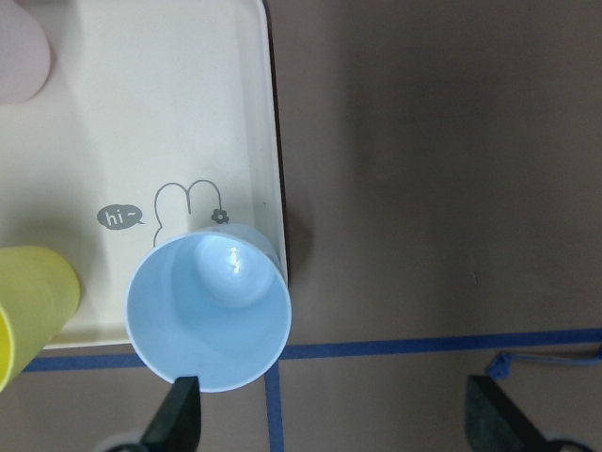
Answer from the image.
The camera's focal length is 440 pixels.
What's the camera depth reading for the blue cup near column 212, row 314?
0.264 meters.
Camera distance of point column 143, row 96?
0.263 meters.
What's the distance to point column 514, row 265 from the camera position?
0.285 meters.
